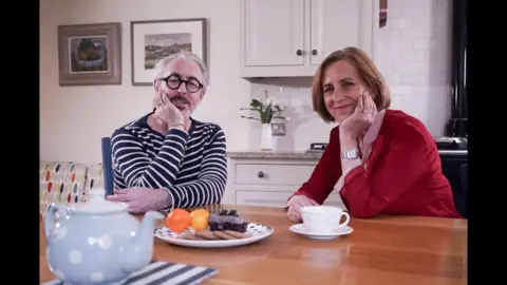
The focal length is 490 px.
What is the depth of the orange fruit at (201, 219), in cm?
93.5
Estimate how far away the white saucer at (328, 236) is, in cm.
96.1
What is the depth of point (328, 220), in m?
0.983
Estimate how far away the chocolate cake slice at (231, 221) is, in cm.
92.6
